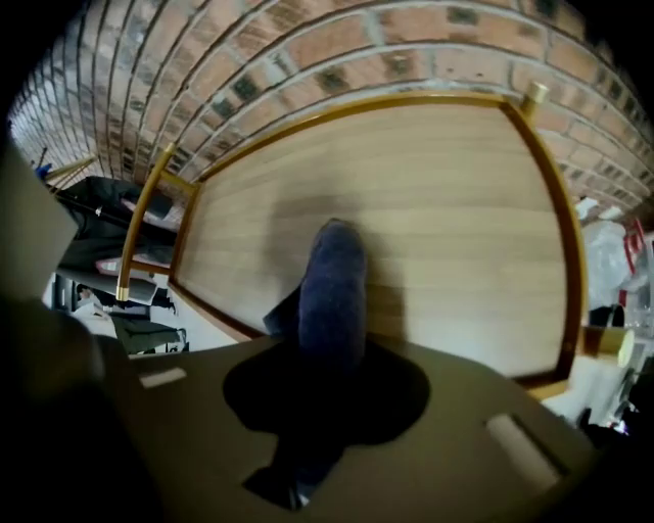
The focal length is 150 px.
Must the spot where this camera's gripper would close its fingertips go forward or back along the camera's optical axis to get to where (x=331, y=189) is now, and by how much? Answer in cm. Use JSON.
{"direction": "forward", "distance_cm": 3.4}

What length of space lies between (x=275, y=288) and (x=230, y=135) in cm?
36.0

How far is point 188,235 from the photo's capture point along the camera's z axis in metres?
0.28

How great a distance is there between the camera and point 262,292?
0.485 feet

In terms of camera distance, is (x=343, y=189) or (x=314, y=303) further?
(x=343, y=189)

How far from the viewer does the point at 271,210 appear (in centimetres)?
17.0

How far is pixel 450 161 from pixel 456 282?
0.325ft

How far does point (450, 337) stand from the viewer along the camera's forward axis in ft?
0.25

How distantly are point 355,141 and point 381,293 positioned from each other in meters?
0.15

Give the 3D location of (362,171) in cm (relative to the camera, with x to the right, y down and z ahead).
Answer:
(3.2, -7.9, 13.0)

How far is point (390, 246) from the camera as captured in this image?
106 millimetres

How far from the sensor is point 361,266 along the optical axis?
0.09 m

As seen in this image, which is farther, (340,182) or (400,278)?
(340,182)

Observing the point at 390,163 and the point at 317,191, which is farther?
the point at 317,191

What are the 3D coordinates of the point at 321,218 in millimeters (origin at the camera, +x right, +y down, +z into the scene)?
(-6, -35, 138)

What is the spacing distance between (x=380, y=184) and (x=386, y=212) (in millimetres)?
28

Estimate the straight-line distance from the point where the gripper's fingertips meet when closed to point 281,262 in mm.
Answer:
72

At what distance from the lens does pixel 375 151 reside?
12.9cm

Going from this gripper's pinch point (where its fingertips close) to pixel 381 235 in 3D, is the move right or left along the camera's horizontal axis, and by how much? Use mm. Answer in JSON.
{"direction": "right", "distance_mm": 47}

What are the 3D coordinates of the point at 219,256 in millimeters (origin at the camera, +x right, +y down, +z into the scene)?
(-160, 2, 199)

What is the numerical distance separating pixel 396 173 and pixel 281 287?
5.71 inches

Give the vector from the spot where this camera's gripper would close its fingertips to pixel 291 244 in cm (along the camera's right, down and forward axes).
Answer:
(-2.8, -6.4, 3.9)

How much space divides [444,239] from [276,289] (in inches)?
5.70

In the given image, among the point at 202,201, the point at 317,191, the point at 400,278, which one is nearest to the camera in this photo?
the point at 400,278

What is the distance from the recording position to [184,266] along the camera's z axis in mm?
260

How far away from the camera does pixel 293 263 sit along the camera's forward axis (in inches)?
5.50

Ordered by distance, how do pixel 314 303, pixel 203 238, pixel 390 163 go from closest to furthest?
1. pixel 314 303
2. pixel 390 163
3. pixel 203 238
